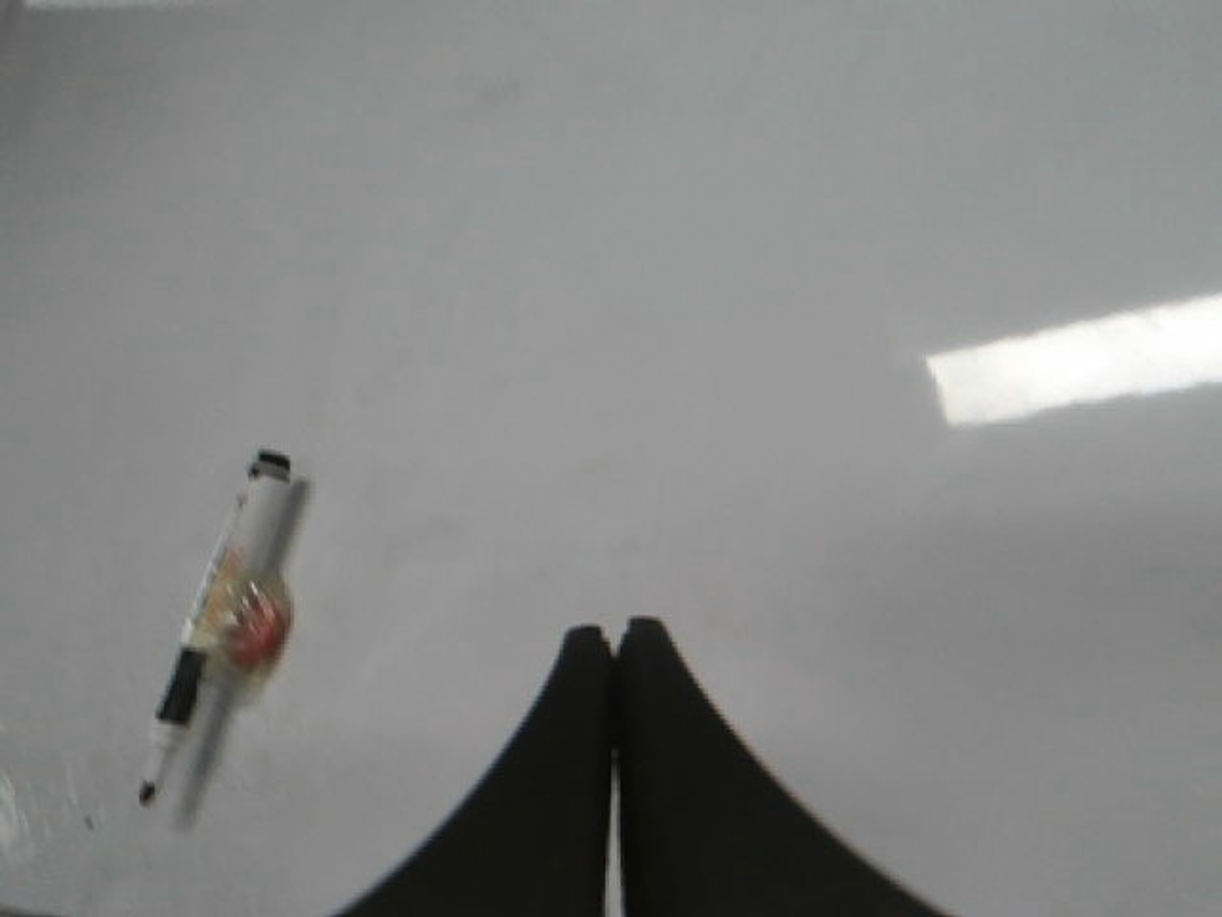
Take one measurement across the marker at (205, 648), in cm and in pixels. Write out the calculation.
Physical size ≈ 14.5 cm
Edges: (139, 801), (288, 461)
Size in pixels = √((288 - 139)² + (801 - 461)²) = 371 px
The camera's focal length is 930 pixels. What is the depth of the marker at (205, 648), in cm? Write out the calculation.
Distance from the camera = focal length × physical size / size in pixels = 930 × 14.5 / 371 = 36.3 cm
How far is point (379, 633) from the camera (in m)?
0.340
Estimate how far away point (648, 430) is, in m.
0.306
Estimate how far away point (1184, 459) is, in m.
0.228
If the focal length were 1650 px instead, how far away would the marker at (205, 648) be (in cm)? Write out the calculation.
Distance from the camera = focal length × physical size / size in pixels = 1650 × 14.5 / 371 = 64.5 cm
